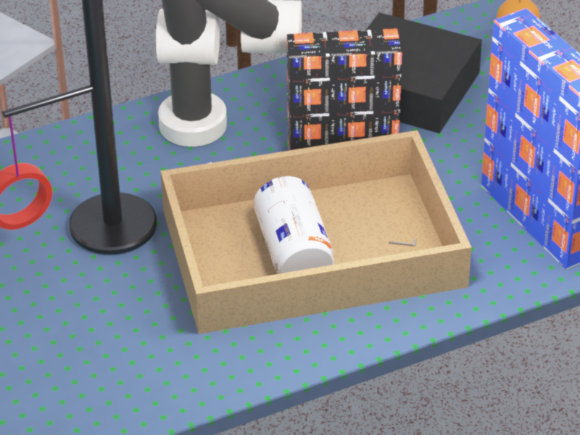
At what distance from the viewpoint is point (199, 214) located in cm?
272.5

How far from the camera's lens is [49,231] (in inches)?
106.51

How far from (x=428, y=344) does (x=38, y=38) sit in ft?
4.966

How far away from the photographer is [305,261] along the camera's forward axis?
8.428ft

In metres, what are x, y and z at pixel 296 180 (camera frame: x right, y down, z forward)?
(0.010, -0.053, 2.661)

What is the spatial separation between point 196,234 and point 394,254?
1.016 ft

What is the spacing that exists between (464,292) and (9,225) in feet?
2.077

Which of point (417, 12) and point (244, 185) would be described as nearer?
point (244, 185)

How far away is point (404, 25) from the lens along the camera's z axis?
2962 millimetres

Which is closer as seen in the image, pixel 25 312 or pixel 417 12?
pixel 25 312

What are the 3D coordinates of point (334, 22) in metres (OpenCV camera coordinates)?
(0.103, -0.451, 4.361)

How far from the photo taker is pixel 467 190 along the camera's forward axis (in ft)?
9.074

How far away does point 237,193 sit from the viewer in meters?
2.735

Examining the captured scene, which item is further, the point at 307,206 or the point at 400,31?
the point at 400,31

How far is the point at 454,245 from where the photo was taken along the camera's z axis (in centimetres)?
256.5

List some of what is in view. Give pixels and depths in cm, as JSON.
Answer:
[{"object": "box", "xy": [342, 86], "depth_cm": 270.4}]

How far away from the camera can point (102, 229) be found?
8.816 ft

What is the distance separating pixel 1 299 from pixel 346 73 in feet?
1.902
